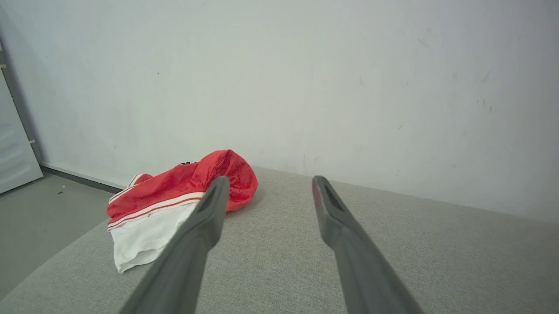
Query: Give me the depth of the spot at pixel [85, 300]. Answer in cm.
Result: 23.4 centimeters
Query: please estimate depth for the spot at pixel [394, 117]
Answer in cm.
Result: 54.1 centimeters
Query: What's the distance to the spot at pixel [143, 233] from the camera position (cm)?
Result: 30.3 centimeters
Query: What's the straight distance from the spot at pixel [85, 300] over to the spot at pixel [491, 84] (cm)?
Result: 79.3 centimeters
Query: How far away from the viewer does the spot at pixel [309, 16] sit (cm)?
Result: 51.5 centimeters
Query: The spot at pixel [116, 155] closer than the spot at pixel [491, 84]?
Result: no
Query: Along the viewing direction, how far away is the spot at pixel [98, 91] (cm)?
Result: 82.6 centimeters
